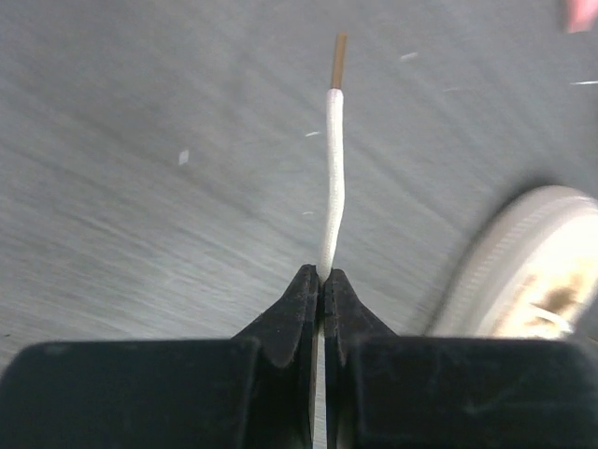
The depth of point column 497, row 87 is 25.7 centimetres.
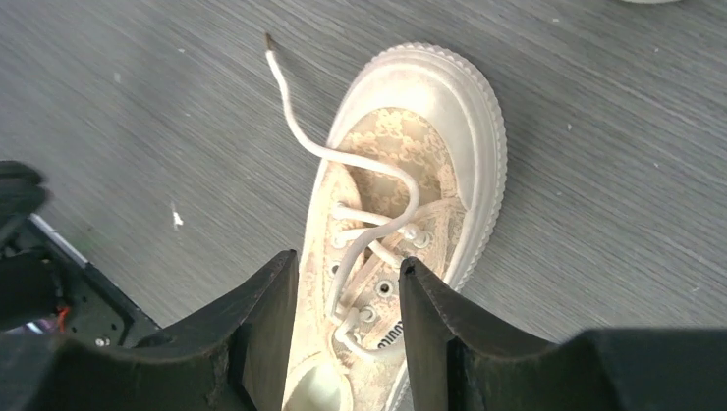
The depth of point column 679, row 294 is 21.6 centimetres.
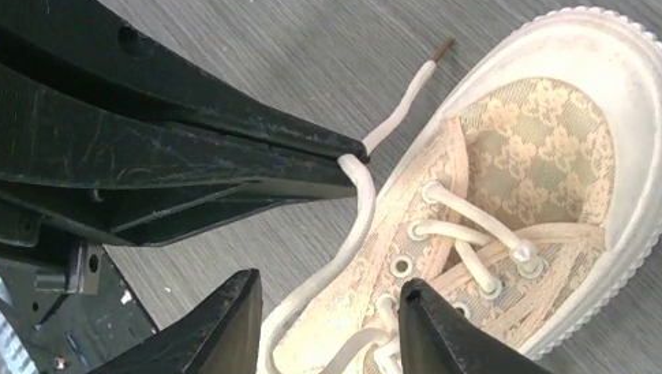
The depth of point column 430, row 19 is 28.0 centimetres.
